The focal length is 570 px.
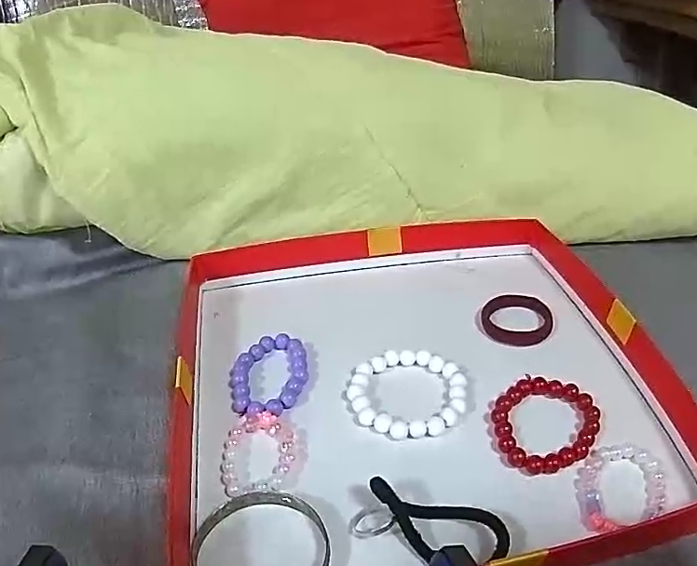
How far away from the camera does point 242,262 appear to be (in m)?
0.41

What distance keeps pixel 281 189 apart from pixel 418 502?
0.27 m

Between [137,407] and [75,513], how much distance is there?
3.17 inches

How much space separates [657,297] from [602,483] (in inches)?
8.36

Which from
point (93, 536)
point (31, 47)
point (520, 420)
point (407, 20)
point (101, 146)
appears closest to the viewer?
point (93, 536)

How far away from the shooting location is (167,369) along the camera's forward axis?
34.6 cm

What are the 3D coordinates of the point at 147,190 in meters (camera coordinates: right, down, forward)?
(-0.150, -0.075, 0.417)

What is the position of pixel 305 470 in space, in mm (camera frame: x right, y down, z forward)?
(-20, 91, 269)

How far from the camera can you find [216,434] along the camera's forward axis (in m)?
0.29

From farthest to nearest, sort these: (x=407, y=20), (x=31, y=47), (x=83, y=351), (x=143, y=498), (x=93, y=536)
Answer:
(x=407, y=20)
(x=31, y=47)
(x=83, y=351)
(x=143, y=498)
(x=93, y=536)

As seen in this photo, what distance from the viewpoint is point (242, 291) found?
408 mm

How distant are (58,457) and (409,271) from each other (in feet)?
0.89

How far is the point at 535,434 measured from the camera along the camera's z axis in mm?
281

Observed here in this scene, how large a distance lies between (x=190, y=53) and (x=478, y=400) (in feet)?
1.16

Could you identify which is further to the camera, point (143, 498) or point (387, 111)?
point (387, 111)

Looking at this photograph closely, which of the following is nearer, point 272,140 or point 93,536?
point 93,536

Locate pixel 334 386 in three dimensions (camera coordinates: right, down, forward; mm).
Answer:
(-8, 59, 320)

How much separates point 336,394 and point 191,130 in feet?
0.77

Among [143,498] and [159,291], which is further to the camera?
[159,291]

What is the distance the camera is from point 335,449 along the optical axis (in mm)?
280

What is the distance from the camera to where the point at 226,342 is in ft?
1.18

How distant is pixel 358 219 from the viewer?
45.3 cm

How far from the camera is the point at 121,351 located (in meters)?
0.36
